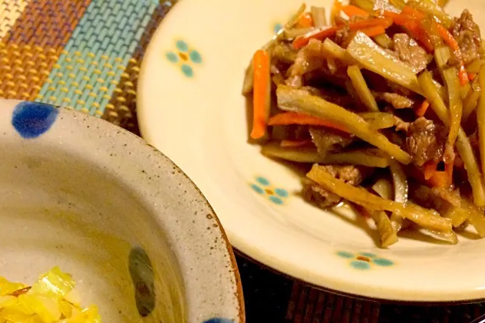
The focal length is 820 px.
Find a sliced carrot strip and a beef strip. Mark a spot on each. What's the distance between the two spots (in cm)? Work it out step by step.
Sliced carrot strip: pixel (338, 28), depth ~ 32.2 cm
Beef strip: pixel (467, 37), depth ~ 31.1 cm
Difference across the image ~ 4.8 cm
Depth difference = 32.2 - 31.1 = 1.1 cm
Distance = sqrt(difference across the image**2 + depth difference**2) = sqrt(4.8**2 + 1.1**2) = 4.9 cm
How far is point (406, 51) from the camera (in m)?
0.307
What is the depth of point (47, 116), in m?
0.234
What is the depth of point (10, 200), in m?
0.254
